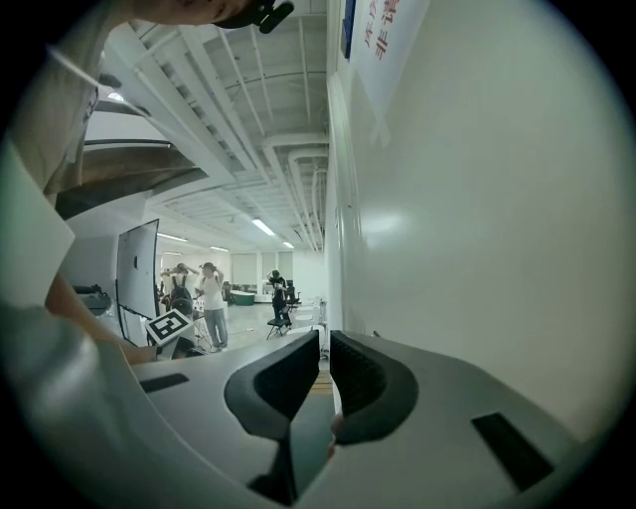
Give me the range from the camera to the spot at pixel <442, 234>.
0.079 m.
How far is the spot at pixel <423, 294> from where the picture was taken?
Close to 0.100 m.
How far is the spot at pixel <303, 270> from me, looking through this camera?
Its depth is about 4.285 m.
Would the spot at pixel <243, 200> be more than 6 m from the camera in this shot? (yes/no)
No
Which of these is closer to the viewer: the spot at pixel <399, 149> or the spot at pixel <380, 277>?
Should be the spot at pixel <399, 149>.
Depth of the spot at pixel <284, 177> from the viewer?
The depth is 1.437 m.
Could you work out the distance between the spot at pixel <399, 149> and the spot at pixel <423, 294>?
0.131 m or so.
